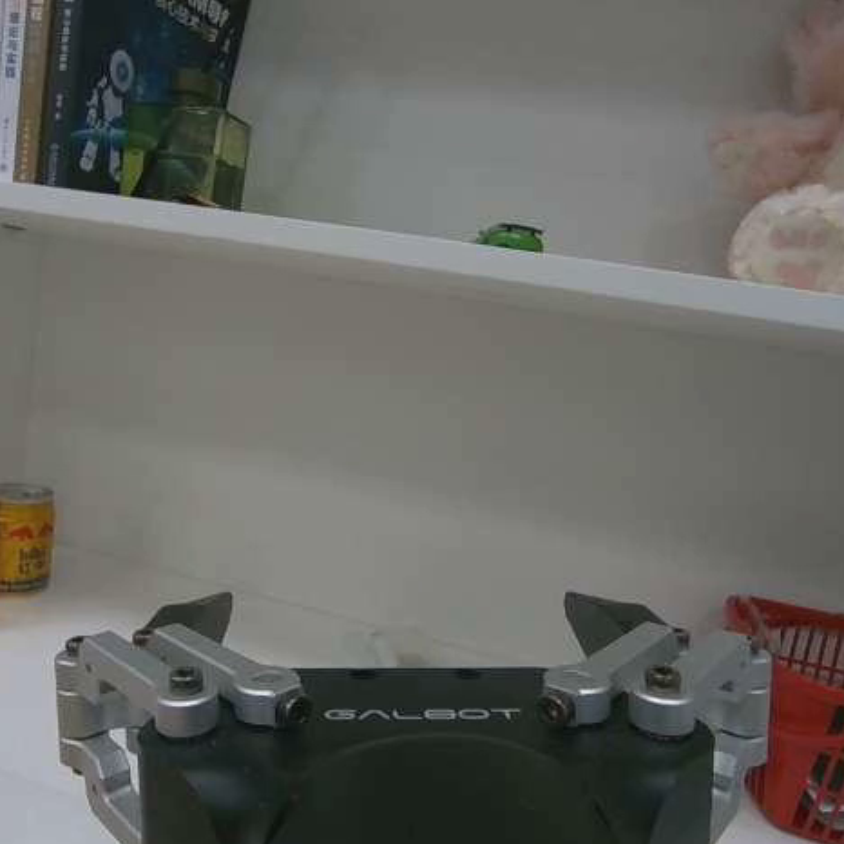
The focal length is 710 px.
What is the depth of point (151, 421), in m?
0.736
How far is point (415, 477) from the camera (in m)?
0.674
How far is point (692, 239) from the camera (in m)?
0.591
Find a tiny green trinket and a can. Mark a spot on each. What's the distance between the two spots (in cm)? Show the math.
Tiny green trinket: pixel (511, 234), depth ≈ 45.4 cm
Can: pixel (24, 506), depth ≈ 62.3 cm
Offset across the image ≈ 43.6 cm
Depth offset = 62.3 − 45.4 = 16.9 cm
Total distance = √(offset across the image² + depth offset²) = √(43.6² + 16.9²) = 46.8 cm
